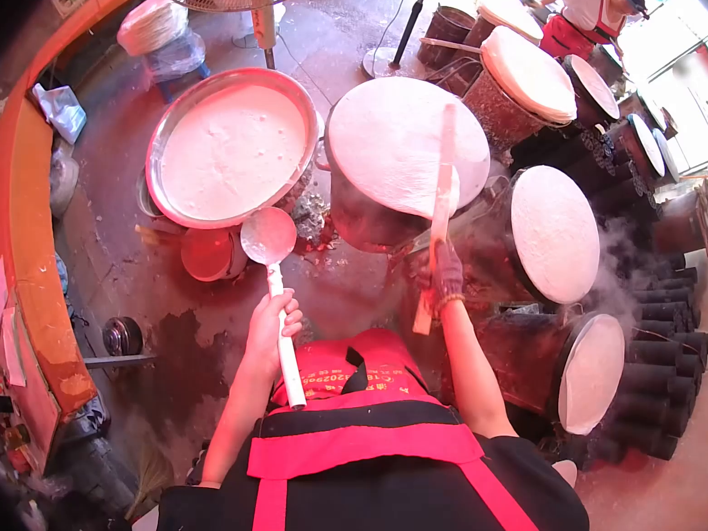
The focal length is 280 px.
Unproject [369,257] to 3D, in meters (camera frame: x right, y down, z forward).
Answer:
(0.074, -0.040, 1.346)

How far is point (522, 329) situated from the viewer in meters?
0.817

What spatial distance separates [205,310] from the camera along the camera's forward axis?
1205 mm

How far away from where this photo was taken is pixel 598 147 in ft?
2.852

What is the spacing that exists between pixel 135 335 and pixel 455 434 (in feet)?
4.717

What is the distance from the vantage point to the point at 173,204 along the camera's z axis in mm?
646

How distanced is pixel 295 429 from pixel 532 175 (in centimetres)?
73.3

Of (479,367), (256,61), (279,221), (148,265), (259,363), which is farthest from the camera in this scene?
(256,61)

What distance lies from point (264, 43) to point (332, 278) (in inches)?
40.59

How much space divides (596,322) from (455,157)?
600 millimetres

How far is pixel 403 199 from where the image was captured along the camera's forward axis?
0.541 metres

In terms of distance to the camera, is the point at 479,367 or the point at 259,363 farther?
the point at 479,367

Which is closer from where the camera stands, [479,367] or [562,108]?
[479,367]

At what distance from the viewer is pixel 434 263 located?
499 millimetres

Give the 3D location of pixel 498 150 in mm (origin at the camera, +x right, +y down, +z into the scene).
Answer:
(560, -460, 933)

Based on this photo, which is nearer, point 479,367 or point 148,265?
point 479,367

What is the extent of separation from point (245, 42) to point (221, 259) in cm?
154.3

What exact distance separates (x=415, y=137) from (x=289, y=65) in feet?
4.729

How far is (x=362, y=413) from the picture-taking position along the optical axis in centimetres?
27.8

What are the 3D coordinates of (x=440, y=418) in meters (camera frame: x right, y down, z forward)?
(0.096, 0.173, 0.273)

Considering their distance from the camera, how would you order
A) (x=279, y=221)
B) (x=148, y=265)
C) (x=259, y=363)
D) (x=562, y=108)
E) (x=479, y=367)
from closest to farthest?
(x=259, y=363), (x=479, y=367), (x=279, y=221), (x=562, y=108), (x=148, y=265)

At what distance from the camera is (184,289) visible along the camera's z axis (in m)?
1.191

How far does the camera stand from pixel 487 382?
37.5cm
